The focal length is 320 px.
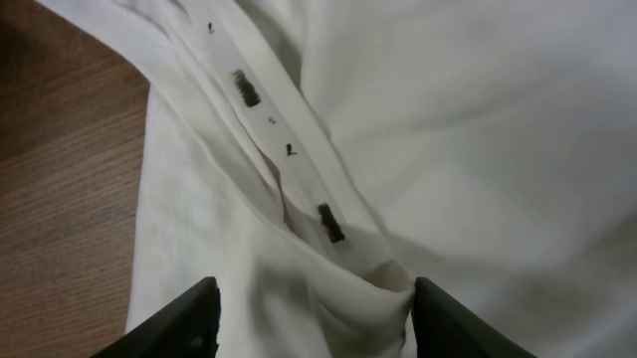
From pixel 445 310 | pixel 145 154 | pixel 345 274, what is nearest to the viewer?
pixel 445 310

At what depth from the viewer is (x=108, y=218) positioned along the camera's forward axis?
135mm

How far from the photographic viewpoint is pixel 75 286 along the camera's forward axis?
0.135 m

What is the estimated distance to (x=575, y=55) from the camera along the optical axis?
12.0 cm

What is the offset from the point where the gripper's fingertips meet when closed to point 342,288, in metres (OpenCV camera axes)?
(0.009, 0.002, 0.010)

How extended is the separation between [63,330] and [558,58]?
227mm

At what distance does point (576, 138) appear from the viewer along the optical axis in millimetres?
118

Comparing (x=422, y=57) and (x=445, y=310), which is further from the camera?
(x=422, y=57)

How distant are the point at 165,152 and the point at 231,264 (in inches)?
1.95

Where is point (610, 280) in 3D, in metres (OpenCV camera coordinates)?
(0.105, 0.036, 0.115)

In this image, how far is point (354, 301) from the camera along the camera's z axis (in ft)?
0.342

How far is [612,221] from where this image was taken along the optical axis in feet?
0.380

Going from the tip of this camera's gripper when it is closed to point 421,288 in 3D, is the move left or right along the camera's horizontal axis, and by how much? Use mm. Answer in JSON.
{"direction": "right", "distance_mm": 29}

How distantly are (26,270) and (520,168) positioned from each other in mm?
206

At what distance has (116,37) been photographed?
5.22 inches

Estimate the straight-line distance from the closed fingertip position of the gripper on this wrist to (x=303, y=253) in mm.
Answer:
19

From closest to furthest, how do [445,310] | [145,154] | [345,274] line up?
[445,310]
[345,274]
[145,154]

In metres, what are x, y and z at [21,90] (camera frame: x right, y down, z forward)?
(-0.133, -0.040, 0.143)

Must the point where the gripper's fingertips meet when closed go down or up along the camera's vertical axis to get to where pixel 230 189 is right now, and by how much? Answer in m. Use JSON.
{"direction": "up", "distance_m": 0.030}

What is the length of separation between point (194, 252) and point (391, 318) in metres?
0.074

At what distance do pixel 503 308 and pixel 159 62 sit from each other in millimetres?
159

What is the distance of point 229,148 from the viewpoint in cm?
11.7

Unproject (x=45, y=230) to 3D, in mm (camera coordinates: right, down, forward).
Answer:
(-118, 22, 138)

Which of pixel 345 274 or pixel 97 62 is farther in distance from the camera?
pixel 97 62

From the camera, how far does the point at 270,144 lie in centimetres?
11.2

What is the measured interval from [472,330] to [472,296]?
0.062 m

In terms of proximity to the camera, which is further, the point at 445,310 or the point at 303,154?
the point at 303,154
